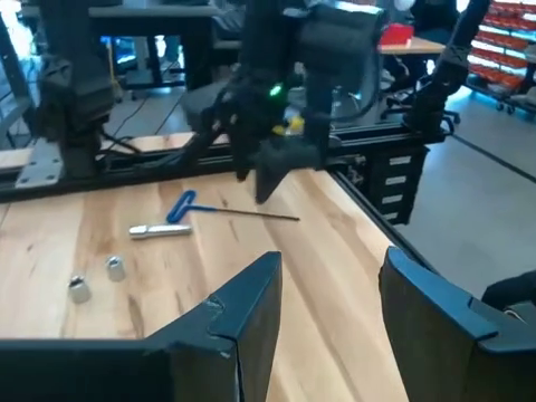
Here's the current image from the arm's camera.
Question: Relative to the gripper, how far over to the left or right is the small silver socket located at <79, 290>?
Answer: 8.9 in left to line up with the small silver socket located at <79, 290>.

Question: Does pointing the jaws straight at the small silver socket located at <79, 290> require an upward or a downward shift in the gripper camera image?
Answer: Move the hand down.

